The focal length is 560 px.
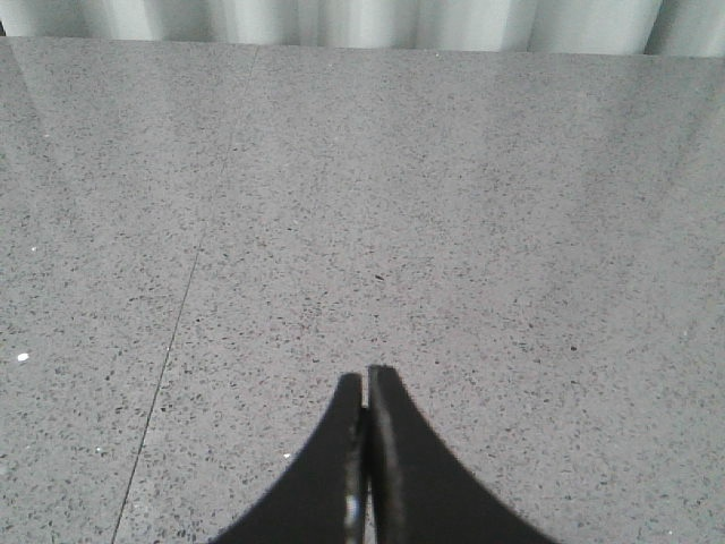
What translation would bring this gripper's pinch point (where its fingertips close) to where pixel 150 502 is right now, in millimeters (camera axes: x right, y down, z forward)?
(-99, 80, 143)

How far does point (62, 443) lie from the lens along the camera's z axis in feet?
0.914

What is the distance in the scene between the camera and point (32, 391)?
0.981 ft

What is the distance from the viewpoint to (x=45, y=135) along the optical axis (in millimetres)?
480

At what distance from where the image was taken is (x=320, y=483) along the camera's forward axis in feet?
0.243

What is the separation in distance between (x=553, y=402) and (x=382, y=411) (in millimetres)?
242

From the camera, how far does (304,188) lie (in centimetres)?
43.9

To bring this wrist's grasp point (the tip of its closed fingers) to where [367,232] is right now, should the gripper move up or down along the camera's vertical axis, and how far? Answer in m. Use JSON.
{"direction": "up", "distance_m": 0.051}

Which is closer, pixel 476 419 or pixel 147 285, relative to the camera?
pixel 476 419

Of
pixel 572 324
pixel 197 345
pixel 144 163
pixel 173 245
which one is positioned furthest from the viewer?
pixel 144 163

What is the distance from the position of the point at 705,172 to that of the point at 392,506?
19.99 inches

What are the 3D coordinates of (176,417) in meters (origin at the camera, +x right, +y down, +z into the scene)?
(-0.095, 0.082, 0.291)

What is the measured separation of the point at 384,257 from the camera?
15.12 inches

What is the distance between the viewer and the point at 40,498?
0.259 metres

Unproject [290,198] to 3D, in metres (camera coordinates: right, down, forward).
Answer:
(-0.053, -0.046, 0.429)

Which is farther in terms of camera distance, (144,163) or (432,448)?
(144,163)

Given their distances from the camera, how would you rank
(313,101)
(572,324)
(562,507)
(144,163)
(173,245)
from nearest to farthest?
(562,507) < (572,324) < (173,245) < (144,163) < (313,101)

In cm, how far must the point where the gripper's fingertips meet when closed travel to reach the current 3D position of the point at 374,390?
1.6

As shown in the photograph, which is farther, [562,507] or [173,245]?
[173,245]

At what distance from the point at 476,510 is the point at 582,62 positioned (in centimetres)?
65.7

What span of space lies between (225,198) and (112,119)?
16.2cm

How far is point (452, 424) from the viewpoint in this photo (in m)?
0.294

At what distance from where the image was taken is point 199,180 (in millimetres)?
441

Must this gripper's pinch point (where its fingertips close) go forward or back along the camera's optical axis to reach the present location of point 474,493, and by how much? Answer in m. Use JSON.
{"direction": "back", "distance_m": 0.046}

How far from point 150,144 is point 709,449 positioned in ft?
1.468

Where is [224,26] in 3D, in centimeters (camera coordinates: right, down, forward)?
(-15.0, -25.9, 62.8)

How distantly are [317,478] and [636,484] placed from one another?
0.257m
